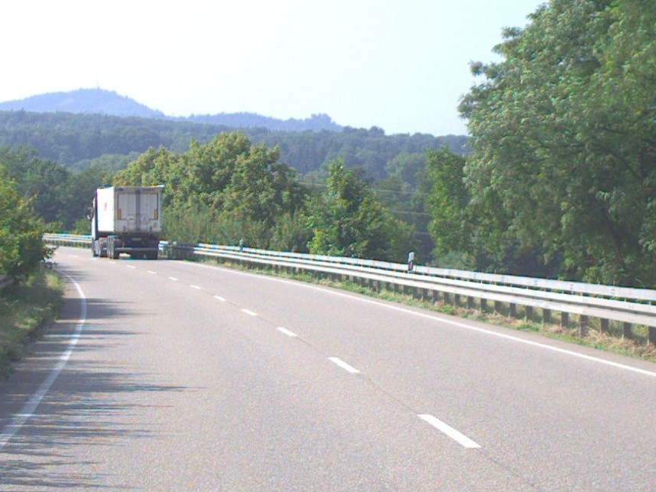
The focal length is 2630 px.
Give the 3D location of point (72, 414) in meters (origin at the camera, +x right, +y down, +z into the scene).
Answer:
(-2.33, 1.52, 23.95)

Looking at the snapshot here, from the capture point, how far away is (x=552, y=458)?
19.6m

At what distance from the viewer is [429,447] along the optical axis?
67.6 feet

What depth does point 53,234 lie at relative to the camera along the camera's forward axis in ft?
166

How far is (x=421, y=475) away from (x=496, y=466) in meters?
0.99

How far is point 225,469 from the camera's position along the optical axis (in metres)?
18.4

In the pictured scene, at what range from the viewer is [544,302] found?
179 feet

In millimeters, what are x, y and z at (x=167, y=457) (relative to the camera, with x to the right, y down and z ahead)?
(-1173, 1544, 19218)

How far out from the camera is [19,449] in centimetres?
1968

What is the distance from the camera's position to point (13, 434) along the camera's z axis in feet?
70.3

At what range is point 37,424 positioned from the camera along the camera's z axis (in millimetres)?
22676

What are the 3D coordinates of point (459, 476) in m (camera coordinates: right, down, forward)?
(0.90, 1.57, 18.05)

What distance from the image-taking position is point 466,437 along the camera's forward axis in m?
21.6
